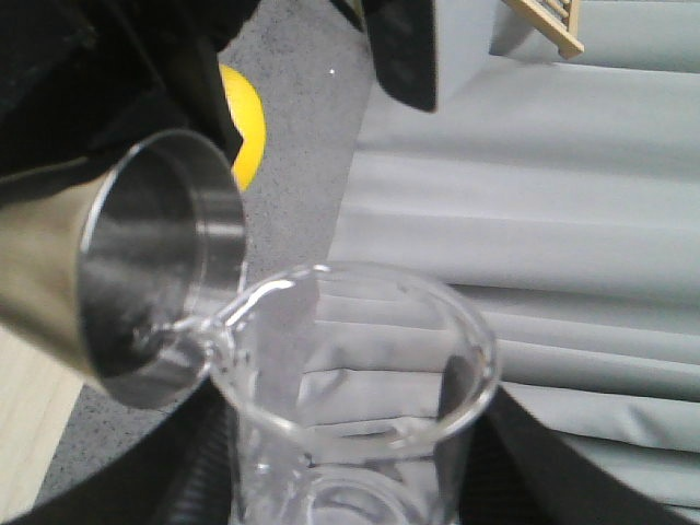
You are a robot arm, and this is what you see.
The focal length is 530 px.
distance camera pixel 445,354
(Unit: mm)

109mm.

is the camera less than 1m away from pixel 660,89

Yes.

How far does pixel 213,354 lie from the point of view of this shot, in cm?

10.0cm.

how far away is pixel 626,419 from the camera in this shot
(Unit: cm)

50.7cm.

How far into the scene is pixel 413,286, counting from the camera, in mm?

105mm.

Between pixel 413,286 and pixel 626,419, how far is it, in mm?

494mm.

